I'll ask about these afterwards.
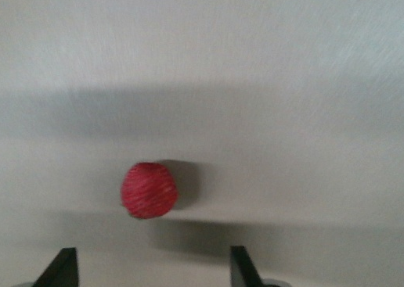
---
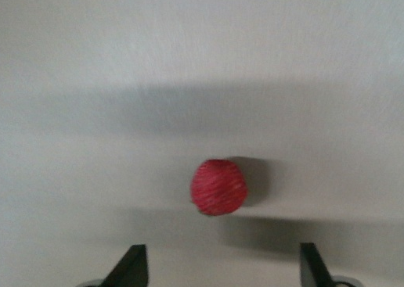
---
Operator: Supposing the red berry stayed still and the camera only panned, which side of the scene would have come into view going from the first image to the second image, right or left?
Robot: left
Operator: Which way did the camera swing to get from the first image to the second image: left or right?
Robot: left
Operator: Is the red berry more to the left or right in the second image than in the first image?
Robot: right
